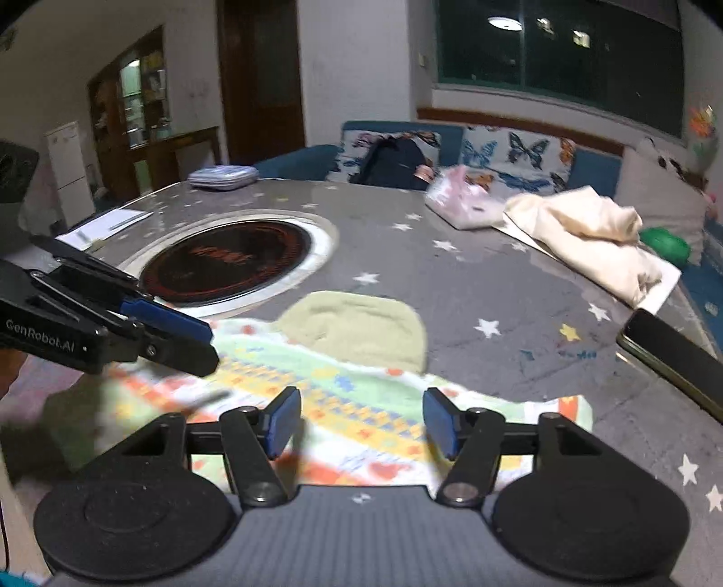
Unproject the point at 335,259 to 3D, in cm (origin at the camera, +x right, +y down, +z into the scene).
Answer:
(-2.9, -5.9, 36.8)

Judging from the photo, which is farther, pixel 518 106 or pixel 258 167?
pixel 518 106

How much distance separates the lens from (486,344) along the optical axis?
0.799 feet

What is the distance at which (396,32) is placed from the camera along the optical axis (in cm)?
151.8

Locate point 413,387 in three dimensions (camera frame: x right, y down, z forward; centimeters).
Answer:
(3.0, 4.3, 18.9)

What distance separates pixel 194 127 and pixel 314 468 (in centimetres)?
334.6

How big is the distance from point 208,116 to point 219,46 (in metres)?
0.677

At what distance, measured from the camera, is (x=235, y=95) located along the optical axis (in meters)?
2.283

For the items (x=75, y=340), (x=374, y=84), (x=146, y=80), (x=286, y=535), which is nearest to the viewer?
(x=286, y=535)

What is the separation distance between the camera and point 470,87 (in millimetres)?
1978

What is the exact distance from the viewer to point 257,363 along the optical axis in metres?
0.207

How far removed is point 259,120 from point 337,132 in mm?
925

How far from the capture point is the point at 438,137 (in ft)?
5.429

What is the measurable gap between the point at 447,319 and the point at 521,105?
7.835ft

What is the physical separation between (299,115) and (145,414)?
264.3 centimetres

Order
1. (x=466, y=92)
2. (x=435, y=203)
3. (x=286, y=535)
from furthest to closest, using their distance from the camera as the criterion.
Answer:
(x=466, y=92)
(x=435, y=203)
(x=286, y=535)

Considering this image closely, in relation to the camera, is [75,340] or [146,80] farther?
[146,80]

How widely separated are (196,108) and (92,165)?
2.244 metres

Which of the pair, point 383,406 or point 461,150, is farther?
point 461,150

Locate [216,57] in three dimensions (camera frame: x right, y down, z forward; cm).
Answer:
(-122.1, -215.5, 202.4)

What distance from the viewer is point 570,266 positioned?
1.128 feet

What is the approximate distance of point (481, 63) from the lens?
1924 mm

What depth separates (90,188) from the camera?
3.229 metres
